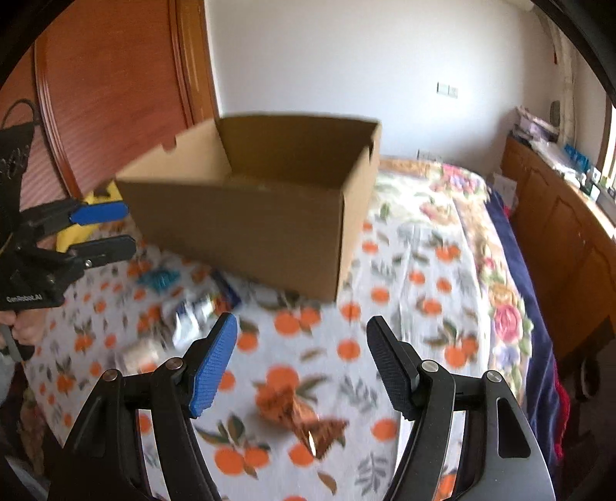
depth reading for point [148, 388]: 60 mm
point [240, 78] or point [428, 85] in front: Point [428, 85]
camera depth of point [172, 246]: 280 mm
